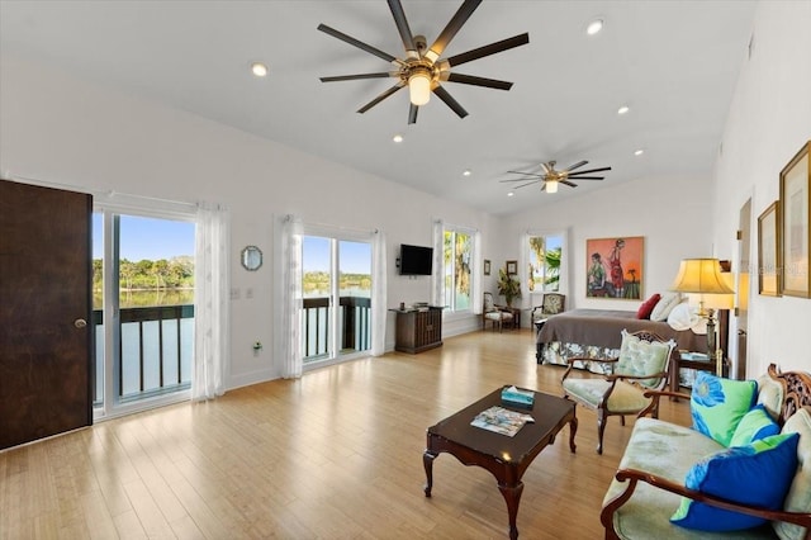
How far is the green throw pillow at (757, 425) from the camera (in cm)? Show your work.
Opposite edges: (729, 445), (780, 427)
Physical size ≈ 24.6 cm
Size in the image = √((780 - 729)² + (445 - 427)²) = 54 px
Focal length ≈ 350 px
Depth = focal length × physical size / size in the image = 350 × 24.6 / 54 = 159.4 cm
